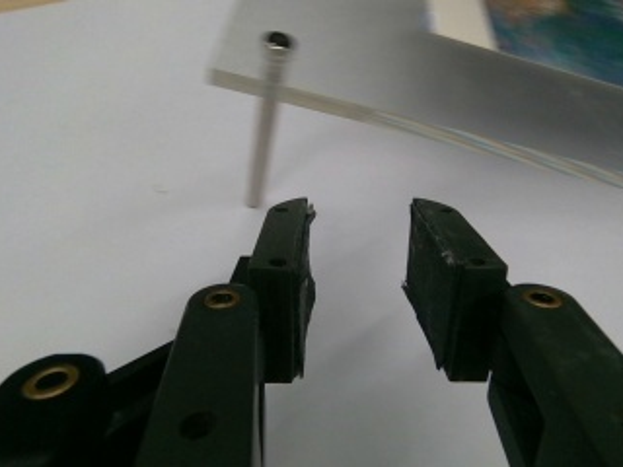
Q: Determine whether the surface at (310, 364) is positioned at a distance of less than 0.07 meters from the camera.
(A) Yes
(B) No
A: (B)
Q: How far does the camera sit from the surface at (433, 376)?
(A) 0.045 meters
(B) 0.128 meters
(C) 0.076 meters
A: (B)
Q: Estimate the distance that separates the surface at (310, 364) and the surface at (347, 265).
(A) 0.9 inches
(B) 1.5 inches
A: (B)
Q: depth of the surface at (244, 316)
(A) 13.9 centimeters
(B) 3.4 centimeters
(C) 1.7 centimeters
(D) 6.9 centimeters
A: (D)
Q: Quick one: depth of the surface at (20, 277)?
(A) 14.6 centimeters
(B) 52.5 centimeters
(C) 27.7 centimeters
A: (A)
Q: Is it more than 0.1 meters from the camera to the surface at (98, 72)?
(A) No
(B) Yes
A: (B)
